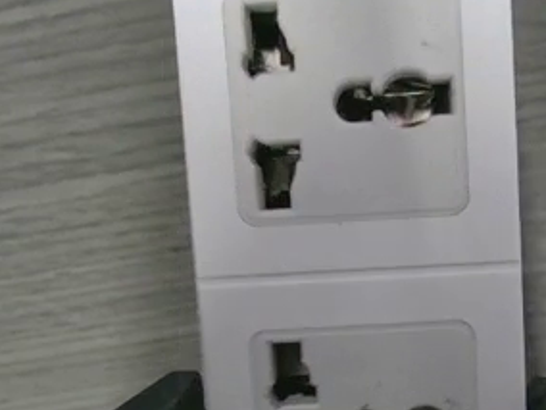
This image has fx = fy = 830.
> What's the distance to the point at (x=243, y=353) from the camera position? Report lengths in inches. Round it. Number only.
5
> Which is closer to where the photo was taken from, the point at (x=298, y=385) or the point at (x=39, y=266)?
point at (x=298, y=385)
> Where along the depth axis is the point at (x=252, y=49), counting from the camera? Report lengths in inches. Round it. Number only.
5
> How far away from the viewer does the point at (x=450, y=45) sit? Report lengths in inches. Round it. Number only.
5
